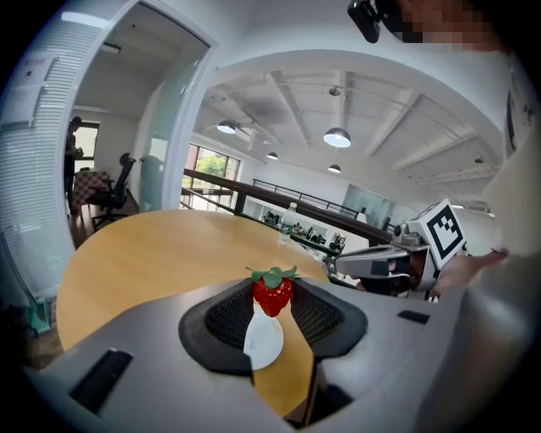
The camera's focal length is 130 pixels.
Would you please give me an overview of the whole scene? The view is a wide-angle one of a bright indoor space with a white ceiling, hanging lamps and a round, light wood-coloured table. In the foreground, a gripper with dark jaws holds a red strawberry with green leaves. To the left, a doorway leads to a room with a black office chair, and to the right there is a black-and-white square marker.
Distance from the strawberry near (x=273, y=293) to the surface at (x=328, y=127)? No need to be exact. 18 feet
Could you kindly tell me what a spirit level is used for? A spirit level is used to check whether a surface is perfectly horizontal or vertical.
How far back from the strawberry near (x=273, y=293) is the surface at (x=341, y=108) along the optical axis? No need to be exact. 8 feet
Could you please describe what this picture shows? A gripper holds a red strawberry with green leaves near a round wooden-coloured table in a bright indoor space.
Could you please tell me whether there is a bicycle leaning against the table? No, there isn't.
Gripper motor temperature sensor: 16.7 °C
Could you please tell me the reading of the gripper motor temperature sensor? 16.7 °C
